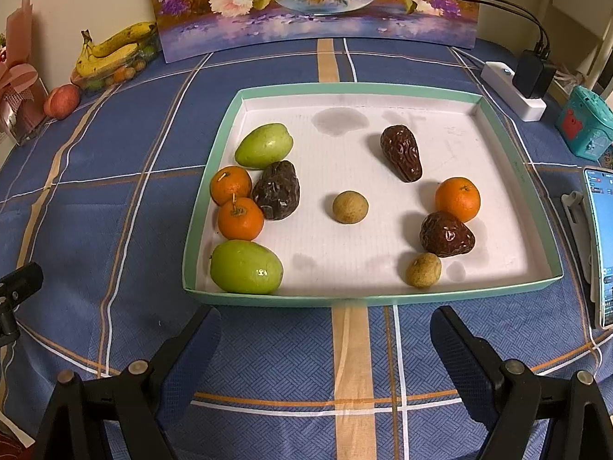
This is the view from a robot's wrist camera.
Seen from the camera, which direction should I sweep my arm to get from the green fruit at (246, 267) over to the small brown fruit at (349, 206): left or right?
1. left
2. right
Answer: 2
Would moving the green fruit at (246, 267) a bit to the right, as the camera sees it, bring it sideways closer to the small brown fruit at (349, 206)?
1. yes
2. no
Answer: 1
